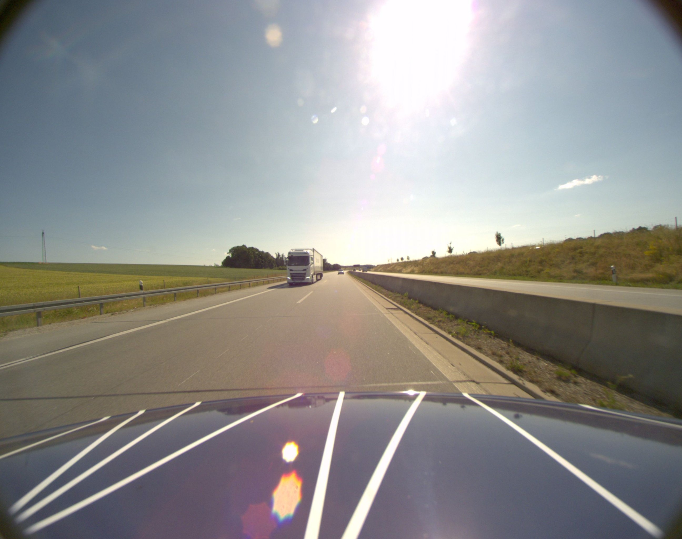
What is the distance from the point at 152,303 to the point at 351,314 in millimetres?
13623

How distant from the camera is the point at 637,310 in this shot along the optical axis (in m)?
6.98

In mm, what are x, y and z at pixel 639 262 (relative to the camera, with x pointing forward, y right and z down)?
(16223, 20156, -662)

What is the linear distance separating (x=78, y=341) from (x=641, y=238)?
1276 inches

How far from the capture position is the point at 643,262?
16.0 meters

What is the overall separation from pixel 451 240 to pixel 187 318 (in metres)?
65.7

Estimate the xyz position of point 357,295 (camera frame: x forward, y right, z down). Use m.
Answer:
(14.62, 0.91, 1.41)

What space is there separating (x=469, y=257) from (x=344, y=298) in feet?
116

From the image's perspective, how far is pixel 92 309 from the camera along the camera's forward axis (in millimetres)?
11722

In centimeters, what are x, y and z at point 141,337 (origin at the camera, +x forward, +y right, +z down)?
(645, -542, 175)

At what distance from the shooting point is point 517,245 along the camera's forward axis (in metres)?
32.1

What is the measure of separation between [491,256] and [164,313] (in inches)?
1511

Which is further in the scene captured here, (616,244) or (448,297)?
(616,244)

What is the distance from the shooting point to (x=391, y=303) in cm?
1094

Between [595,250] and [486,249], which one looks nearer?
[595,250]

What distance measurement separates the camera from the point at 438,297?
7.88 metres

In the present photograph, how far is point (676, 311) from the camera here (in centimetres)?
652

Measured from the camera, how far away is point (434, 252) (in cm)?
7465

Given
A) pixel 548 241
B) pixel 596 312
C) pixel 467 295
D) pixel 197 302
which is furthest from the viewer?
pixel 548 241

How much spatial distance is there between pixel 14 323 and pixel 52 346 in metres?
6.36

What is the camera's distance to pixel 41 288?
23.5 meters

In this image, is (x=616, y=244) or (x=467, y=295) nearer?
(x=467, y=295)

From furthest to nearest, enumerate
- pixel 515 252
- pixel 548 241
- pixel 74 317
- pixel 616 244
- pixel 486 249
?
pixel 486 249 > pixel 515 252 > pixel 548 241 > pixel 616 244 > pixel 74 317
